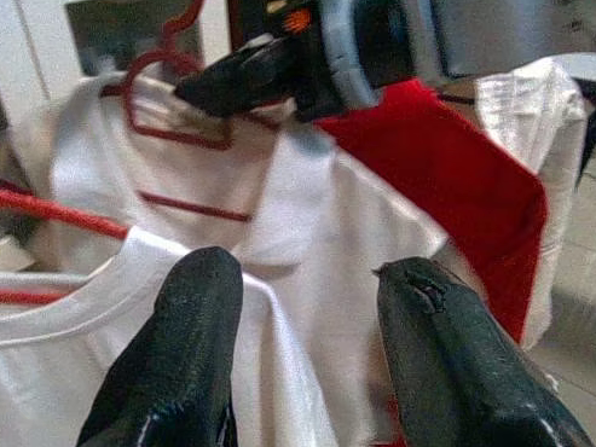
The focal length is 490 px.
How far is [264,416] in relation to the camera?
0.25 m

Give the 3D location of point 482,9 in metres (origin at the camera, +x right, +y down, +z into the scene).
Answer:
(0.079, -0.091, 0.216)

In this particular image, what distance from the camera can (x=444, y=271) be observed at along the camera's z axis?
90 millimetres

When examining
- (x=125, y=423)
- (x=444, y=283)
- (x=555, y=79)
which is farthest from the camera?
(x=555, y=79)

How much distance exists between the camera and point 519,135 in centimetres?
48.0

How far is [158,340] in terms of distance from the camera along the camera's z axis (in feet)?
0.23

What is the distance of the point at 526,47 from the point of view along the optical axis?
0.22 metres

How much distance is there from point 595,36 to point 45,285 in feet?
0.86

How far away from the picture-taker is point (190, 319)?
7.2 cm

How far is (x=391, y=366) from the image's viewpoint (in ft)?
0.31

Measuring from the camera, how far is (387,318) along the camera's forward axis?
9.6 cm

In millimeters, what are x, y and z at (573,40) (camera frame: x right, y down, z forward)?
(117, -78, 218)

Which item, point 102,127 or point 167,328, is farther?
point 102,127

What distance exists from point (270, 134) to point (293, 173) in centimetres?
3.4

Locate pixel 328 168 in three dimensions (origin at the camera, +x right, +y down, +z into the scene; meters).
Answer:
(0.017, -0.031, 0.284)

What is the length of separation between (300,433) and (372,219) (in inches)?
5.00

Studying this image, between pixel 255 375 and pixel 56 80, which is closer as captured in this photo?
pixel 255 375

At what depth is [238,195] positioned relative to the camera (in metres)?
0.32

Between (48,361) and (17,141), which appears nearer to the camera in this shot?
(48,361)

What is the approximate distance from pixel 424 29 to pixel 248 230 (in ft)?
0.47

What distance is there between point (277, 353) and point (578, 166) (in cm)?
47.1

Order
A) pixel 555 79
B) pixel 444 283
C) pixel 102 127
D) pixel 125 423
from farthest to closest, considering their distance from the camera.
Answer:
pixel 555 79, pixel 102 127, pixel 444 283, pixel 125 423

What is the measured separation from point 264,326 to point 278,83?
0.13m
